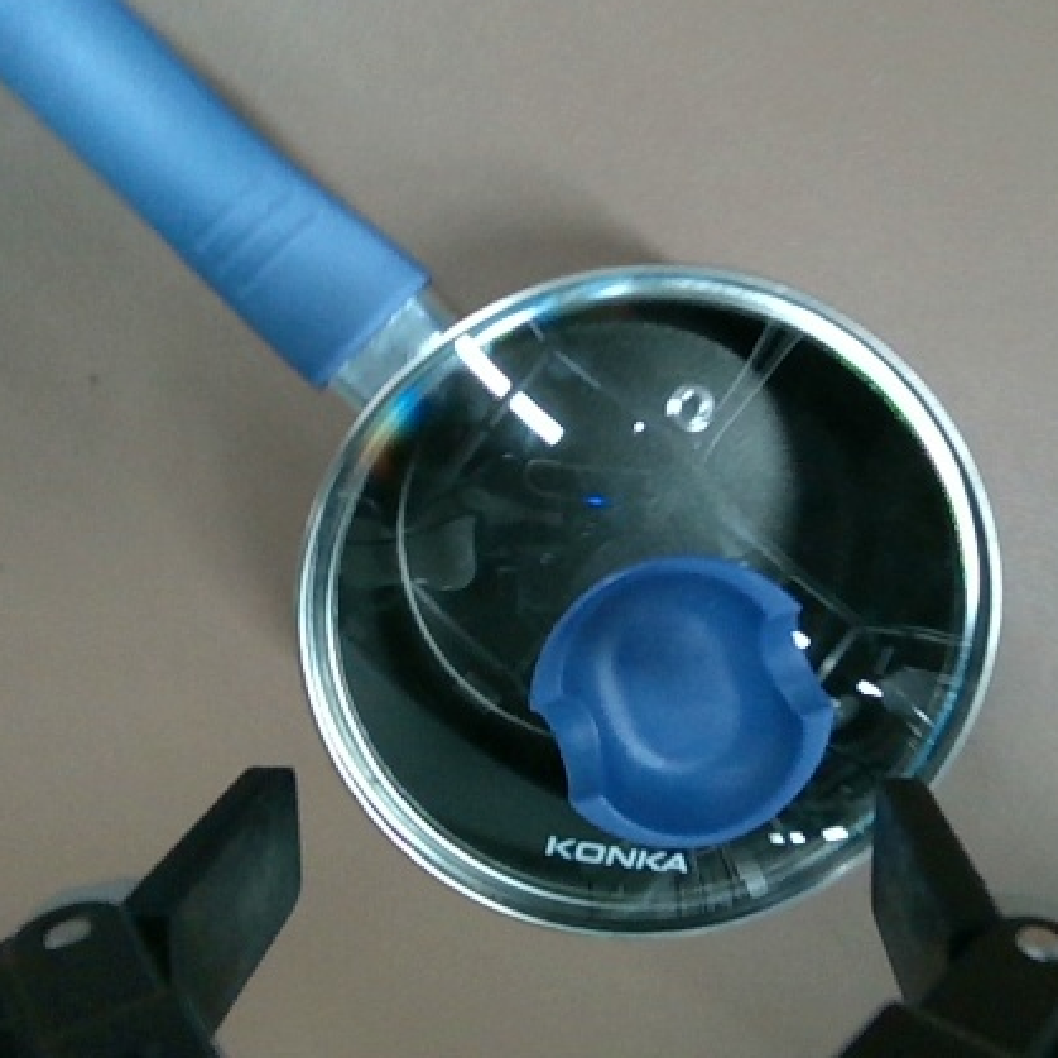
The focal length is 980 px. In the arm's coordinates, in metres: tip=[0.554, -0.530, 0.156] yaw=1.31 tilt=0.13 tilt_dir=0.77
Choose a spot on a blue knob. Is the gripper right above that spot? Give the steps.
Blue knob: pixel (683, 690)
Going straight down, the gripper lands at: (581, 763)
Gap right in the picture ≈ 0.021 m
Gap up in the picture ≈ 0.011 m
Picture right, in the arm's axes = (cos(yaw), sin(yaw)) = (cos(1.31), sin(1.31)) = (0.258, 0.966)
Picture up, in the arm's axes = (-sin(yaw), cos(yaw)) = (-0.966, 0.258)
Move = gap right × picture right + gap up × picture up = 0.021 × (0.258, 0.966) + 0.011 × (-0.966, 0.258) = (-0.005, 0.023) m
Target = tip + move = (0.554, -0.530) + (-0.005, 0.023) = (0.549, -0.507) m
Length of the move = √((-0.005)² + 0.023²) = 0.024 m
Lined up (within 0.02 m)? 0.024 ≥ 0.02, so no
